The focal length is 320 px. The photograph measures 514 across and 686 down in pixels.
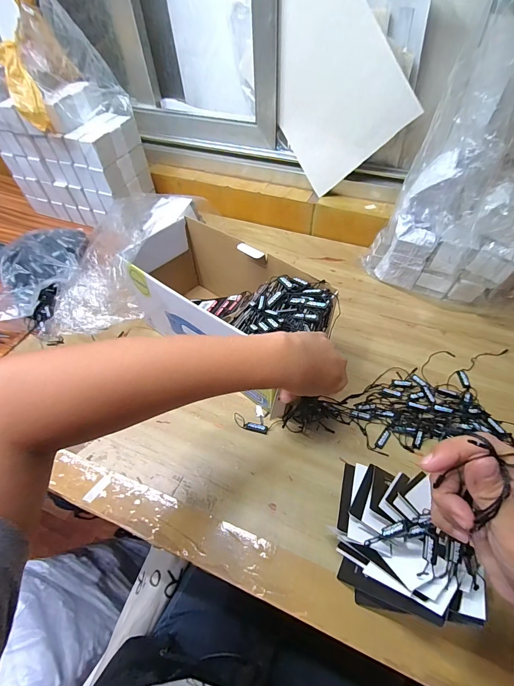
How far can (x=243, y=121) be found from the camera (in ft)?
2.236

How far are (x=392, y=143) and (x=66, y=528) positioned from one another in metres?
1.445

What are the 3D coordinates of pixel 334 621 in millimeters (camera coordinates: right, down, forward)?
(74, 268, 291)

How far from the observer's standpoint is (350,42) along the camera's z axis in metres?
0.502

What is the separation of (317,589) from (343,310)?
1.288ft

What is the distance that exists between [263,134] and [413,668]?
813mm

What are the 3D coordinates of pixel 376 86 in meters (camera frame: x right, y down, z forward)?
(0.179, -0.378, 0.511)

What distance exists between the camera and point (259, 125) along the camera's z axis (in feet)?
2.155

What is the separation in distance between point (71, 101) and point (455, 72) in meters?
0.597

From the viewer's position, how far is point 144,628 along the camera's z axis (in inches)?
17.22

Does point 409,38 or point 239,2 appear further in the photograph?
point 239,2

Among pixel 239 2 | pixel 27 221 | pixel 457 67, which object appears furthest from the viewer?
pixel 27 221

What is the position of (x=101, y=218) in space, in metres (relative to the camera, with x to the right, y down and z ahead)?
(-0.328, -0.259, 0.705)

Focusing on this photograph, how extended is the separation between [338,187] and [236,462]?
572 millimetres

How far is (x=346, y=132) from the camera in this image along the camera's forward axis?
0.575 m

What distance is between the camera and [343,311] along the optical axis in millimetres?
546

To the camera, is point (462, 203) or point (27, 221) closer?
point (462, 203)

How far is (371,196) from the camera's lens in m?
0.659

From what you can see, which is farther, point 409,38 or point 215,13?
point 215,13

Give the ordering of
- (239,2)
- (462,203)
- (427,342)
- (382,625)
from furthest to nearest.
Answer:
(239,2)
(427,342)
(462,203)
(382,625)

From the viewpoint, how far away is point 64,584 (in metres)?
0.778

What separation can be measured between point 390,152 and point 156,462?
25.05 inches

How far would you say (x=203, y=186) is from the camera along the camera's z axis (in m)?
0.728
